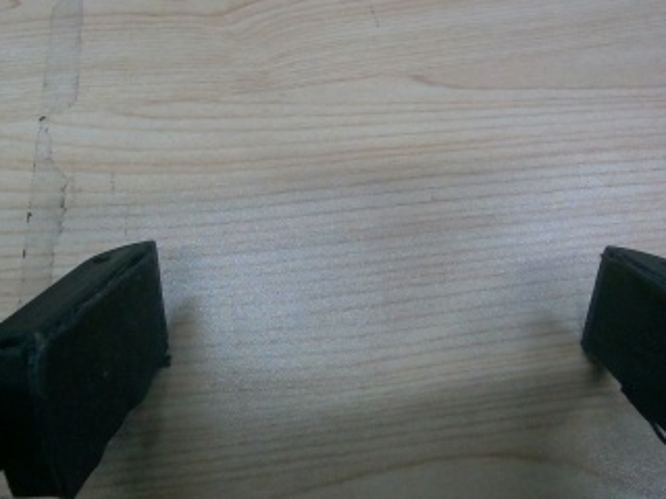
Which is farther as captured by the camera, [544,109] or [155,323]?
[544,109]

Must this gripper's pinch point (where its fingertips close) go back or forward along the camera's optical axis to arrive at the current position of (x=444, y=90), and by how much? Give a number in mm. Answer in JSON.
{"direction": "forward", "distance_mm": 27}

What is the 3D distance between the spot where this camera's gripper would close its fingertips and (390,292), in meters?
0.007

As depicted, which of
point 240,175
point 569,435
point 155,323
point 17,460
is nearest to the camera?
point 17,460

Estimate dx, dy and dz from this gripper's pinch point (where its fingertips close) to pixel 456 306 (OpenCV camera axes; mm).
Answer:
(22, 7, 3)

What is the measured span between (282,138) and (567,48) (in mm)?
100

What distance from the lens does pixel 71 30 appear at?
0.481 feet

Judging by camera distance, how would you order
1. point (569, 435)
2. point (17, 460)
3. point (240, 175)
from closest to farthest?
point (17, 460), point (569, 435), point (240, 175)

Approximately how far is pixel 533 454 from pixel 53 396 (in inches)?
3.91

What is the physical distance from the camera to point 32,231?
120 millimetres

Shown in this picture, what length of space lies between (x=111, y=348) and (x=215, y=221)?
0.06 metres

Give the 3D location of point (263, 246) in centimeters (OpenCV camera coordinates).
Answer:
(-1.9, -0.1, 12.1)

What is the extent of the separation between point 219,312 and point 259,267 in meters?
0.01

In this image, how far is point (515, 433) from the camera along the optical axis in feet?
0.35

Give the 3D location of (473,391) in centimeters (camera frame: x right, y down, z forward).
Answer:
(3.4, 3.4, 10.9)

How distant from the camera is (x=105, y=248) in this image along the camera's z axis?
0.12 meters

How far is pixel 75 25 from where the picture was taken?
5.79 inches

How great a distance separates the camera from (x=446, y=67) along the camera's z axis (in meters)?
0.14

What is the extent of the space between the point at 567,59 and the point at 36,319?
6.40 inches

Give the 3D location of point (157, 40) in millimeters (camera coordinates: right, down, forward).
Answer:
(-57, -68, 145)

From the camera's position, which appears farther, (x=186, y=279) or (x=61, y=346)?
(x=186, y=279)

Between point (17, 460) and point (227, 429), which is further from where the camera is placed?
point (227, 429)

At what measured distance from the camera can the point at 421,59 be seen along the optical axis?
14.5 cm

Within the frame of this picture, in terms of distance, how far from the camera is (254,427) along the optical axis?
105 mm

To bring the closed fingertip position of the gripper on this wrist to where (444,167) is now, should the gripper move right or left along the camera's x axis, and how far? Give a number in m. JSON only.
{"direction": "right", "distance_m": 0.023}

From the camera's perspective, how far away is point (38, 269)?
11.6 cm

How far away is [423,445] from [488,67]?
0.12m
